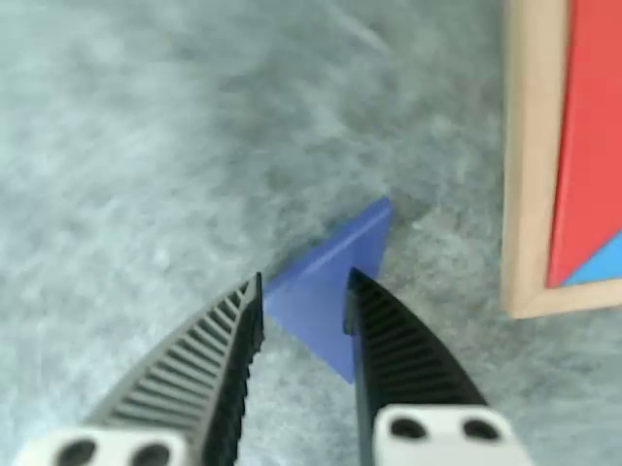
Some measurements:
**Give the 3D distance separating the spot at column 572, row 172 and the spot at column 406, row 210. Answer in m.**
It comes to 0.040 metres.

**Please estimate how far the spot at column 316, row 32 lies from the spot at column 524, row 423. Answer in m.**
It's about 0.158 metres.

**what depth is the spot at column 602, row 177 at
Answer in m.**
Maybe 0.110 metres.

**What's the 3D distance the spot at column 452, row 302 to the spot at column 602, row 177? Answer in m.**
Straight line: 0.052 metres.

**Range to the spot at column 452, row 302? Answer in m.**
It's roughly 0.136 metres from the lens.

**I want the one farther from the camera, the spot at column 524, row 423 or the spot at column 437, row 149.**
The spot at column 524, row 423 lies farther out.

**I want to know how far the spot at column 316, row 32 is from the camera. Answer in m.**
0.095 metres from the camera.

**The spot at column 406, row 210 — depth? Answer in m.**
I'd estimate 0.118 metres.

